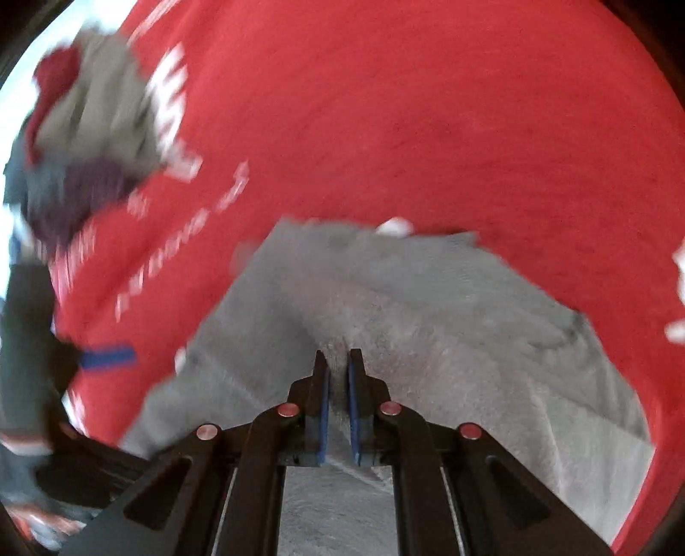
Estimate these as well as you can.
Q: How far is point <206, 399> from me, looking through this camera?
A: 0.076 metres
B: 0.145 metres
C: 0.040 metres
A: B: 0.145 metres
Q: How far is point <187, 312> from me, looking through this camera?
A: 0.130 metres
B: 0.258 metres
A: B: 0.258 metres
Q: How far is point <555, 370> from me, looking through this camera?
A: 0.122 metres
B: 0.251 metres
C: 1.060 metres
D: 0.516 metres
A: A: 0.122 metres
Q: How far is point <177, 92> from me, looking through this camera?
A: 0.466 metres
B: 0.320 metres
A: B: 0.320 metres
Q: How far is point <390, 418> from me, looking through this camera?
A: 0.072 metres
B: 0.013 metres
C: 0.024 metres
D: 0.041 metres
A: A: 0.072 metres
